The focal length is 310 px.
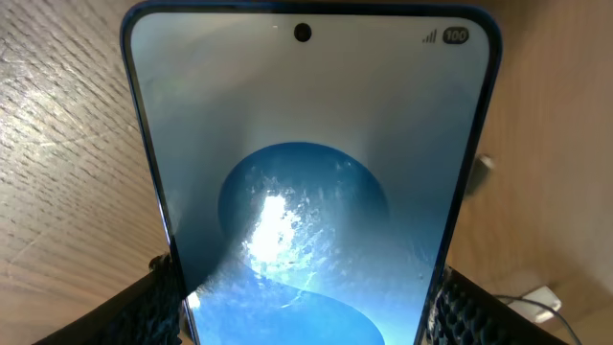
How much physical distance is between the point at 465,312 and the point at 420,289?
1.5 centimetres

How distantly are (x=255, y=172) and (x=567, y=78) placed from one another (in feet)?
0.69

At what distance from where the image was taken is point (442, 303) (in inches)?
3.39

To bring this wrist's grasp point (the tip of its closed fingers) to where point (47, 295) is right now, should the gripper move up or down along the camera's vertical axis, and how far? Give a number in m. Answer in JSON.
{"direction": "down", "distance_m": 0.036}

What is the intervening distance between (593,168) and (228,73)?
0.34 meters

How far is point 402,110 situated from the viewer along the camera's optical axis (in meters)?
0.07

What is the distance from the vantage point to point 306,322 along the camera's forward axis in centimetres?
9.6

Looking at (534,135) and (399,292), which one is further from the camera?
(534,135)

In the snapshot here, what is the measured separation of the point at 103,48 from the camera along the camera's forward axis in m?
0.11

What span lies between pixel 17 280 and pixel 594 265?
2.270ft

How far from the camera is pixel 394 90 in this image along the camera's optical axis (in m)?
0.07

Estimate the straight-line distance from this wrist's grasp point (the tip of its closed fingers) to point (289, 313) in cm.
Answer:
1.1

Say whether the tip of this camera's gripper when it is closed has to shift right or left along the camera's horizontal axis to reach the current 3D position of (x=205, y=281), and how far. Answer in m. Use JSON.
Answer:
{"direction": "left", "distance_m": 0.030}

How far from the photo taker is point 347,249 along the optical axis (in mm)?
85

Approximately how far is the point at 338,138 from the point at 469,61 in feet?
0.10

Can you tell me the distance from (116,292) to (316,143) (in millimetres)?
186

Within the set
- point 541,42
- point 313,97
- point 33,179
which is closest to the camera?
point 313,97

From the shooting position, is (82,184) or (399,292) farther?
(82,184)

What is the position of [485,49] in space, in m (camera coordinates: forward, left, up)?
(0.064, -0.037, 0.026)

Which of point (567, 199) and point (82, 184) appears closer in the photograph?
point (82, 184)

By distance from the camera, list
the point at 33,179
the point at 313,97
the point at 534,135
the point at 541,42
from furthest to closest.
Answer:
the point at 534,135
the point at 541,42
the point at 33,179
the point at 313,97

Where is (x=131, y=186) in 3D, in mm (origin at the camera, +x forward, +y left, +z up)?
(145, 83, -6)

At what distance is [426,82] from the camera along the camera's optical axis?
0.07 m

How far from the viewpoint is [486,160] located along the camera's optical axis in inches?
8.44

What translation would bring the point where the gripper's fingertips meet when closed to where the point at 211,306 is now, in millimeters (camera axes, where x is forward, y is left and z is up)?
(0, 29, -7)

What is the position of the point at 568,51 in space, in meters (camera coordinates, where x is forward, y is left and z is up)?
(0.171, -0.145, 0.068)

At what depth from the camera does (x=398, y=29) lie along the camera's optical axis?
63mm
